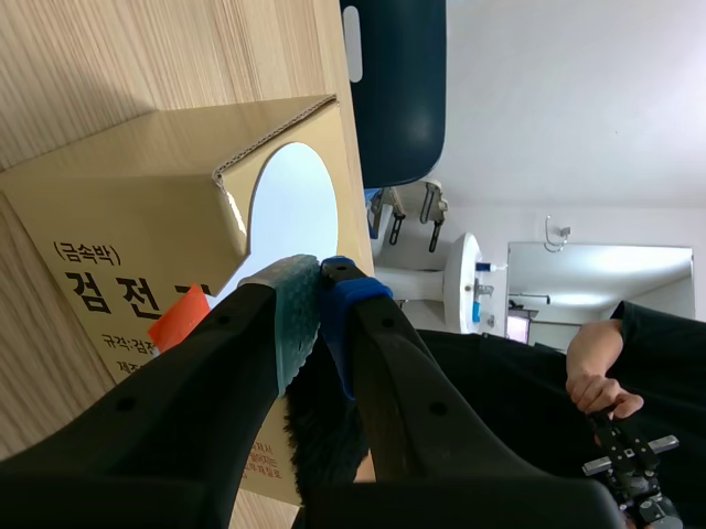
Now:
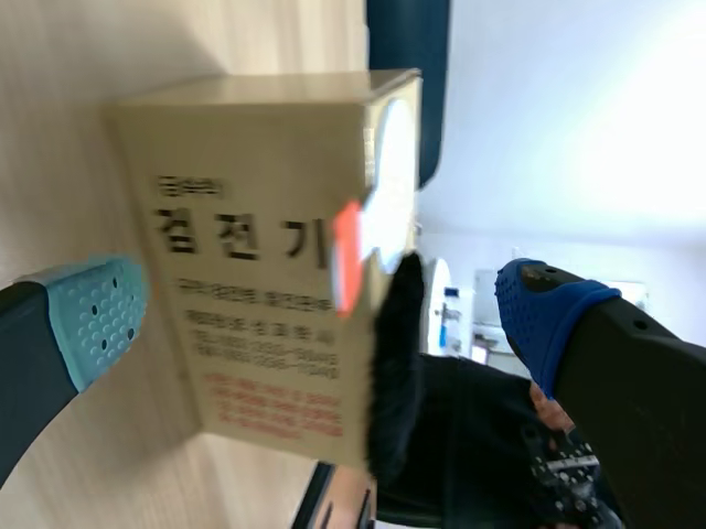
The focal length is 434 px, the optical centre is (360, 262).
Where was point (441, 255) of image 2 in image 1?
[469, 229]
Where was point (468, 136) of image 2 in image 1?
[488, 105]
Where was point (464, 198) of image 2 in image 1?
[490, 170]
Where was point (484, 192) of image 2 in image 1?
[511, 162]
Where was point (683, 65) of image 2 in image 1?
out of view
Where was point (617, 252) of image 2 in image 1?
[659, 215]
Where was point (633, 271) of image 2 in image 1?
[678, 234]
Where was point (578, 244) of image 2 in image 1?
[616, 209]
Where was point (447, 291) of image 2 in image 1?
[478, 266]
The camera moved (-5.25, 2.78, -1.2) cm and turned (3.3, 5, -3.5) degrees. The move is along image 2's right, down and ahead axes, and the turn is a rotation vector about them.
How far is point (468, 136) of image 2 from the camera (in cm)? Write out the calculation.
In image 1: (488, 105)
Lens distortion: small
Without the rotation = (488, 105) rotated by (-3.3, -5, 3.5) degrees = (454, 142)
Shift in x = 454 - 468 = -14 px
Pixels from centre = 454 - 360 = 94 px
Depth = (focal length * move right - pixels from centre * move ahead) / shift = (434 * (-5.25) - 94 * (-1.2)) / (-14) = (-2278.5 - (-112.8)) / (-14) = -2165.7 / (-14) = 154.7 cm
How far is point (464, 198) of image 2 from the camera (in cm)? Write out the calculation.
In image 1: (490, 170)
Lens distortion: small
Without the rotation = (490, 170) rotated by (-3.3, -5, 3.5) degrees = (453, 204)
Shift in x = 453 - 464 = -11 px
Pixels from centre = 453 - 360 = 93 px
Depth = (focal length * move right - pixels from centre * move ahead) / shift = (434 * (-5.25) - 93 * (-1.2)) / (-11) = (-2278.5 - (-111.6)) / (-11) = -2166.9 / (-11) = 197.0 cm
